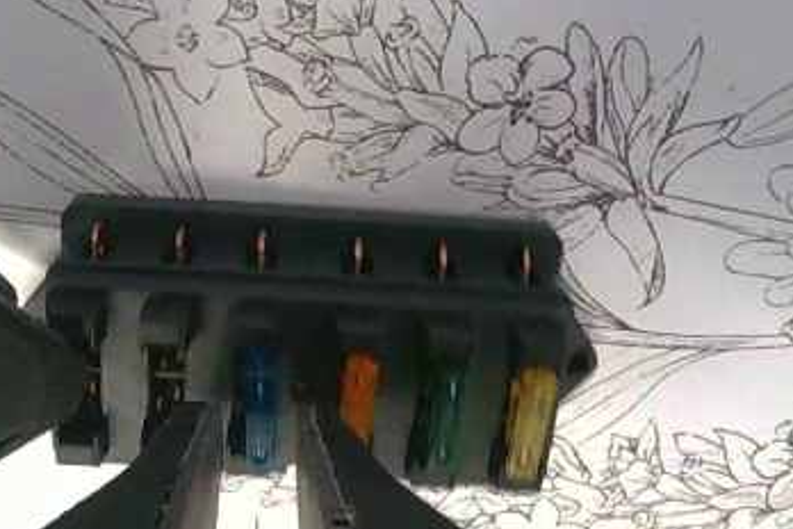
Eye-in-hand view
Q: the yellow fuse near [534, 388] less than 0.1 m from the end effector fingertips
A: yes
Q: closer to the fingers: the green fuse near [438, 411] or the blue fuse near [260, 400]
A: blue fuse
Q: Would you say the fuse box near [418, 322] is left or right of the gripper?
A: right
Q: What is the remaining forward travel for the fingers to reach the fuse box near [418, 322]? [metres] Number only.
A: 0.019
